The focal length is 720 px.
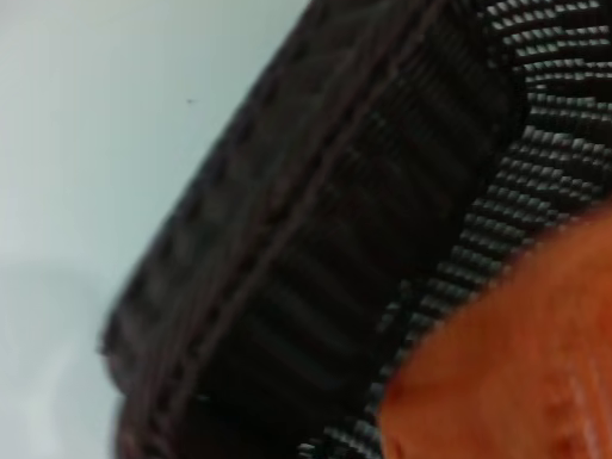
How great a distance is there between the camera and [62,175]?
292 millimetres

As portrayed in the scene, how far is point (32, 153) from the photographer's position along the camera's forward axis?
0.285 m

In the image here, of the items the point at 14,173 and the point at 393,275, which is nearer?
the point at 14,173

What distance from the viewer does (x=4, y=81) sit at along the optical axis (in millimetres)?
275

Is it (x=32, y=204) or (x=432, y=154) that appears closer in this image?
(x=32, y=204)

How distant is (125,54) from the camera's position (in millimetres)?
297

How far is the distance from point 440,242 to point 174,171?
0.167 meters

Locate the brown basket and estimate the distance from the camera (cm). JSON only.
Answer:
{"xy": [338, 258], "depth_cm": 37.3}

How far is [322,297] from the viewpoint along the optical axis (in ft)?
1.219

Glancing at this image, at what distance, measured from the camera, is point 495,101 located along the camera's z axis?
413mm

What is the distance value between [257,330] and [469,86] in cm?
17.8

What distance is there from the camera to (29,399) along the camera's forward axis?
30.4 cm

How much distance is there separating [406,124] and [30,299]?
0.203m

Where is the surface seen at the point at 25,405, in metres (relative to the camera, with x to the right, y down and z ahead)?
(-0.115, 0.073, 0.304)

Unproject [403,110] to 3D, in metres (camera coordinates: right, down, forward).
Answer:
(0.051, -0.063, 0.378)

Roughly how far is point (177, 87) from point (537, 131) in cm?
21.2

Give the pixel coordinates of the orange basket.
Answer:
[563,376]

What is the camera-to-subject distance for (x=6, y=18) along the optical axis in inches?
10.70
